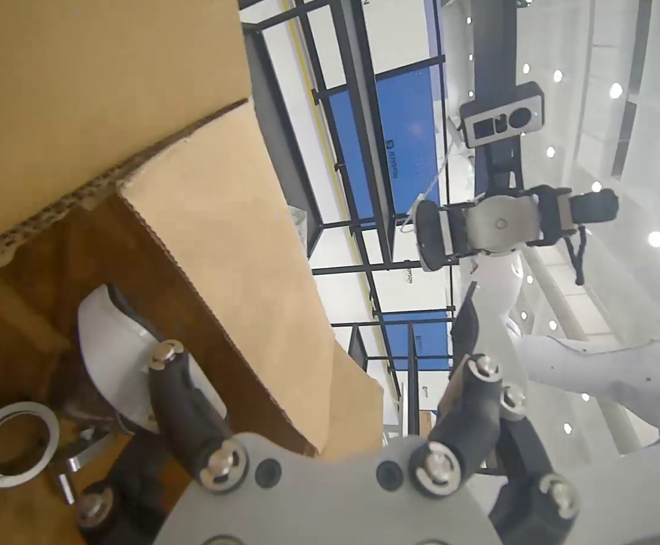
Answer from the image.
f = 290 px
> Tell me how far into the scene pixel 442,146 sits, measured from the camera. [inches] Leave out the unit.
99.0
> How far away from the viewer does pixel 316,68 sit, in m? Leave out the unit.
2.386
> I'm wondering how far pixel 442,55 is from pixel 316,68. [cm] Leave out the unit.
102.1
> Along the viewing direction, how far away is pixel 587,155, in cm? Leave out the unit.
402.2
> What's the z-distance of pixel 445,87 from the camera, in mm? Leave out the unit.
2226
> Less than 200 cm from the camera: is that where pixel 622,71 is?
Nope.
